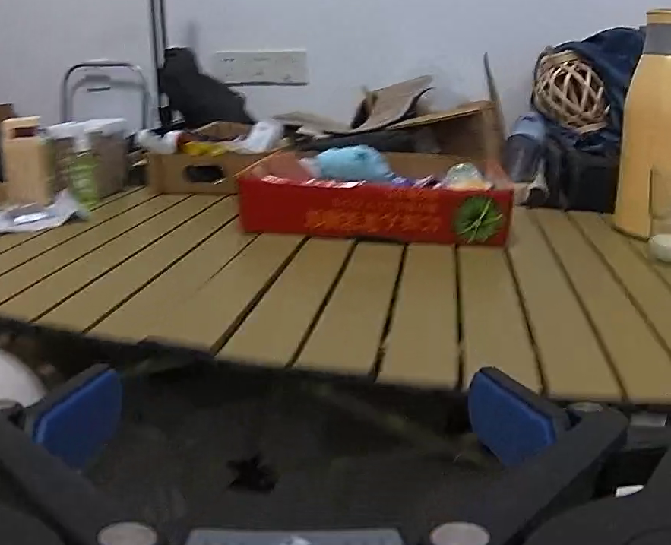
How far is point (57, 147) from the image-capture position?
0.83 metres

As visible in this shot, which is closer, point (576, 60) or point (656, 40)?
point (656, 40)

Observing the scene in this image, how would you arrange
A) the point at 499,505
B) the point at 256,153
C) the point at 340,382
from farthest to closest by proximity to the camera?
the point at 256,153 → the point at 340,382 → the point at 499,505

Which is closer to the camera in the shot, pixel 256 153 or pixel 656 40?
pixel 656 40

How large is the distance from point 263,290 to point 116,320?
13.8cm

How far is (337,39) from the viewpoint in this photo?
1348 mm

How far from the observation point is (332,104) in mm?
1408

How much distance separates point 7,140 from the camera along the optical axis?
0.78 m

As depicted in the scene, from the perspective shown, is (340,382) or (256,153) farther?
(256,153)

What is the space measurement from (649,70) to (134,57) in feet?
4.34

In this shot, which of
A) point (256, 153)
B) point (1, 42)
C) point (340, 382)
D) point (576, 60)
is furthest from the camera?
point (1, 42)

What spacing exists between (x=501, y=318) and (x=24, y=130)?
760 millimetres

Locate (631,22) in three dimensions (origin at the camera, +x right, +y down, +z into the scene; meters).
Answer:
(0.762, -0.614, 1.186)

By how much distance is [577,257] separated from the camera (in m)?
0.62

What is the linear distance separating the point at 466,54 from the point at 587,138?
377 mm

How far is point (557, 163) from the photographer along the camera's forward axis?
826 millimetres

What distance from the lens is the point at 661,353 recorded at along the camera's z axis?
403mm

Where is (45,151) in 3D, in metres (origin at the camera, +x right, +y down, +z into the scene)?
(-0.463, -0.190, 0.805)

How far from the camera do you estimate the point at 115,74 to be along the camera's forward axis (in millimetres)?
1472

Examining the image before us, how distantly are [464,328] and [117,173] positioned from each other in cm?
69.9

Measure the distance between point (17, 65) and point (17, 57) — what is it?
28mm

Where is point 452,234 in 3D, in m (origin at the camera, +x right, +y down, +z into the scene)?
(0.136, -0.043, 0.648)

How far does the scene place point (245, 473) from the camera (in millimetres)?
541
